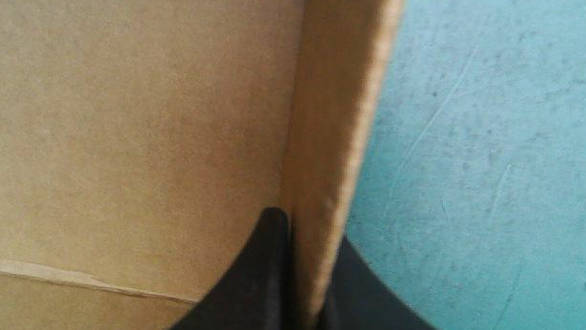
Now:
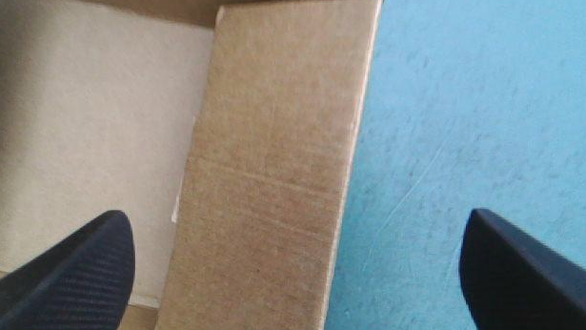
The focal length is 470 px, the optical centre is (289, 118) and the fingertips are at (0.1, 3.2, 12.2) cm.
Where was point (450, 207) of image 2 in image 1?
[490, 129]
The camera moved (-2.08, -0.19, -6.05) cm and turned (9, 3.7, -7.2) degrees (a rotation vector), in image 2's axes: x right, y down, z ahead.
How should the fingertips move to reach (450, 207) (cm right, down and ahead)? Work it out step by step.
Same point in image 1: (490, 129)
Lens distortion: small
Without the rotation = (490, 129) rotated by (-9, -3.7, 7.2) degrees = (451, 226)
Parallax in y = 226 - 207 = 19 px
Pixels from centre = 226 - 118 = 108 px
Depth = (focal length * move down - pixels from centre * move ahead) / parallax = (470 * (-0.19) - 108 * (-6.05)) / 19 = (-89.3 - (-653.4)) / 19 = 564.1 / 19 = 29.7 cm
Right of the camera = (x - centre x) * depth / focal length = (450 - 289) * 29.7 / 470 = 10.2 cm
Down from the camera = (y - centre y) * depth / focal length = (207 - 118) * 29.7 / 470 = 5.6 cm
From the fingertips = (right, down, depth) - fingertips = (10.2, 5.6, 29.7) - (0.1, 3.2, 12.2) = (10.1, 2.4, 17.5) cm
If I closed now, would that point be between the fingertips? no
